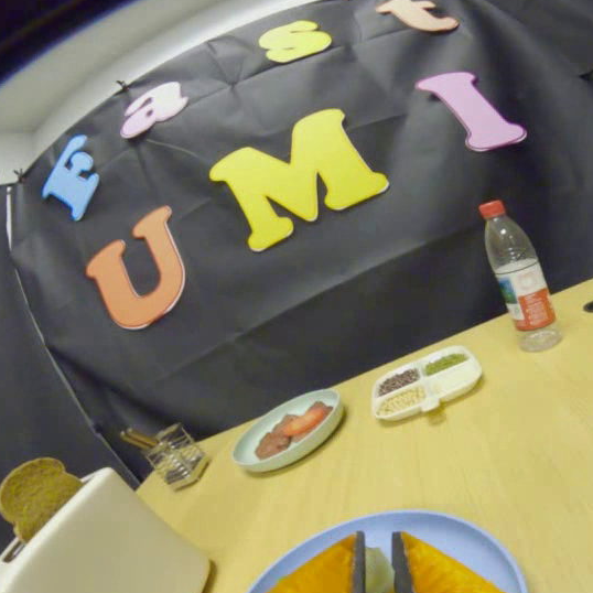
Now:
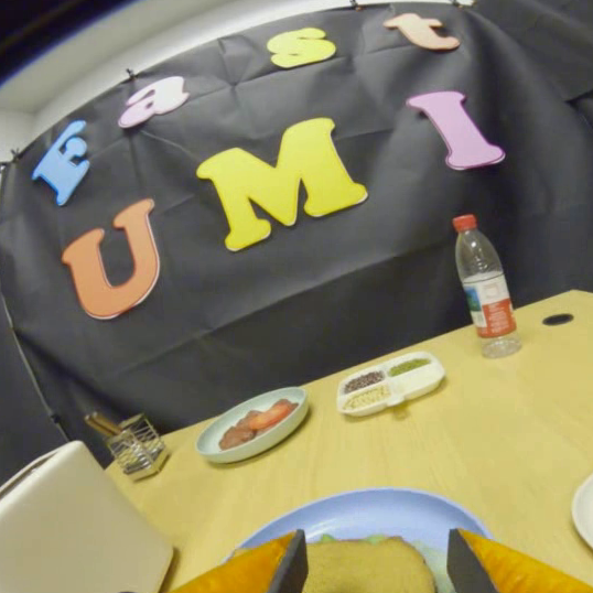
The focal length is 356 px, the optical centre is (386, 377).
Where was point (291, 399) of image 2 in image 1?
[326, 402]
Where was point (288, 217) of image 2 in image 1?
[309, 213]
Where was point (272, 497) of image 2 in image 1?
[307, 510]
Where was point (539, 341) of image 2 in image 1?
[580, 331]
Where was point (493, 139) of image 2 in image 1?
[511, 117]
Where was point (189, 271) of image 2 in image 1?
[214, 275]
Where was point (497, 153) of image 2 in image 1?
[518, 132]
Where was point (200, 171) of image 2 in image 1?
[212, 174]
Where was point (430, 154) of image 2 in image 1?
[449, 137]
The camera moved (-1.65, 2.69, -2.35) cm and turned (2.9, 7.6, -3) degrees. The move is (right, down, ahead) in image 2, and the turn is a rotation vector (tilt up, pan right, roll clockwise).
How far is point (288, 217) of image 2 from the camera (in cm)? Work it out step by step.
In image 1: (309, 213)
Lens distortion: too large to triangulate
Estimated depth ≈ 73.4 cm
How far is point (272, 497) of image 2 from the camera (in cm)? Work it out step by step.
In image 1: (307, 510)
Lens distortion: too large to triangulate
Estimated depth ≈ 36.2 cm
